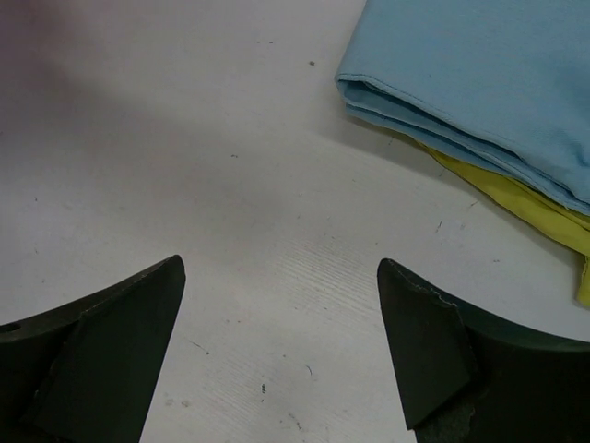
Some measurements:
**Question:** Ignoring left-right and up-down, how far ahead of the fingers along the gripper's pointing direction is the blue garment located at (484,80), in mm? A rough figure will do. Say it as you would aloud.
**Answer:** two hundred seventeen millimetres

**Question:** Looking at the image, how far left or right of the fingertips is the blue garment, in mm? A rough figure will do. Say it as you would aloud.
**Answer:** right one hundred seventy millimetres

